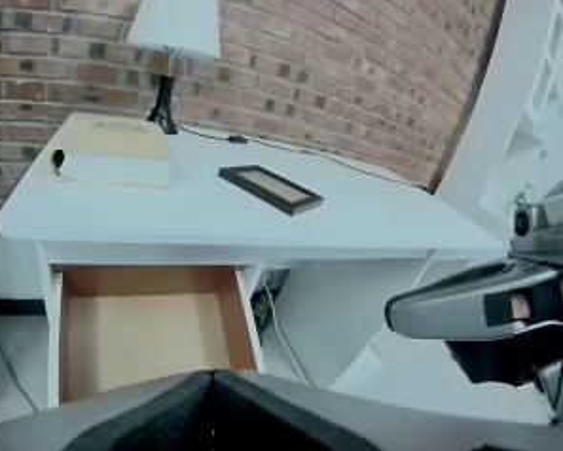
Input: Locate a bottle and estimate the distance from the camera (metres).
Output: can't see any bottle
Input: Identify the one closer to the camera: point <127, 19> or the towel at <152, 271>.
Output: no towel visible
